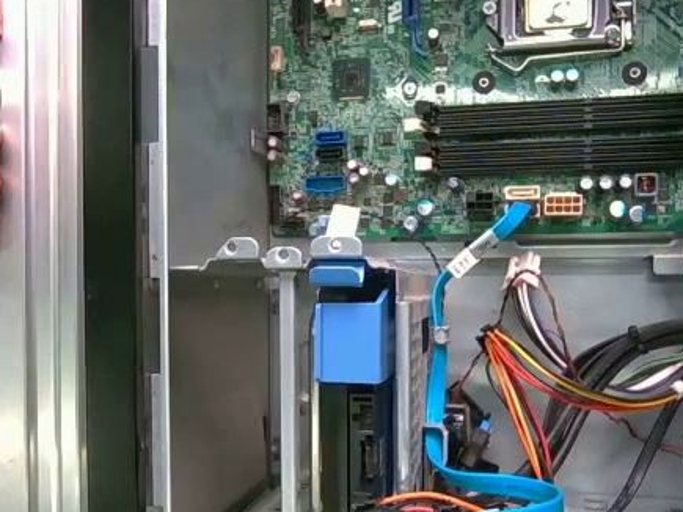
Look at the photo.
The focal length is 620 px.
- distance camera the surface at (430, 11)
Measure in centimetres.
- The z-distance from the camera to the surface at (430, 11) is 35 cm.
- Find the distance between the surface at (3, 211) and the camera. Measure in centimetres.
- Measured from the camera, the surface at (3, 211) is 43 cm away.
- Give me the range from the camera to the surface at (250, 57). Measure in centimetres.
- From where the picture was taken, the surface at (250, 57) is about 35 cm away.
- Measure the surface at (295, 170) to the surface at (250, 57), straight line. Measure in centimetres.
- The surface at (295, 170) and the surface at (250, 57) sit about 7 cm from each other.
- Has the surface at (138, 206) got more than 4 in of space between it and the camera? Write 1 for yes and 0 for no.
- 1
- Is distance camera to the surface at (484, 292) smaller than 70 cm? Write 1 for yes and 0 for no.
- 1
